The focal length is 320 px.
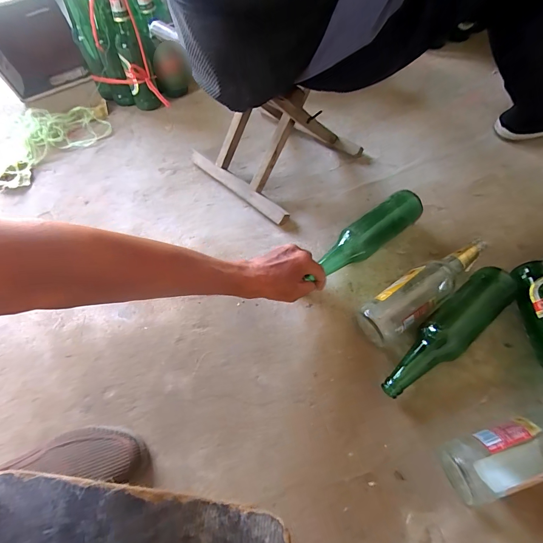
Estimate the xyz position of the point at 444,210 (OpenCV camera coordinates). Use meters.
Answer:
(0.359, -0.126, 0.673)

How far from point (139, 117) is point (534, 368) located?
1.05 metres

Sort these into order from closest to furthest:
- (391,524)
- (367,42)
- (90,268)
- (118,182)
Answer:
(90,268) < (367,42) < (391,524) < (118,182)

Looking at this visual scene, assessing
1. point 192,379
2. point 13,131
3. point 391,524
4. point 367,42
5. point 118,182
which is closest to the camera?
point 367,42

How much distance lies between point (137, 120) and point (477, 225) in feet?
2.91

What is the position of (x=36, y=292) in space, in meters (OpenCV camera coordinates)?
(-0.177, 0.016, 0.245)

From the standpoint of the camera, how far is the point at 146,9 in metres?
0.77

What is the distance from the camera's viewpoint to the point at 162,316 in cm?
57.9

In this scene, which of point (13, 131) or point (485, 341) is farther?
point (13, 131)

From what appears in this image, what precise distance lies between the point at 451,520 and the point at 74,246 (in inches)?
21.26

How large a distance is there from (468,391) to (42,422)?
0.66 meters

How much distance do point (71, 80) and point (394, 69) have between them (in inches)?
41.77

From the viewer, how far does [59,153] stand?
0.86 m

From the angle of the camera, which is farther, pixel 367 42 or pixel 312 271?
pixel 312 271

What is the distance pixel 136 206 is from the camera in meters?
0.74

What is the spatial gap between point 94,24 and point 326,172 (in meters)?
0.68

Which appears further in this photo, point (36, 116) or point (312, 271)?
point (36, 116)

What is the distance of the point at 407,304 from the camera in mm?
536

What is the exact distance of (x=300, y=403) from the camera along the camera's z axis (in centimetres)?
49.8

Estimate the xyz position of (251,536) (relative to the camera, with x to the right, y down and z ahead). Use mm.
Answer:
(-15, 202, 247)

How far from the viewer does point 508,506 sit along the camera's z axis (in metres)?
0.42

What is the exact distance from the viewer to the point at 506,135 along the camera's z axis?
2.533 ft

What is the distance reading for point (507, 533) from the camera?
1.336ft
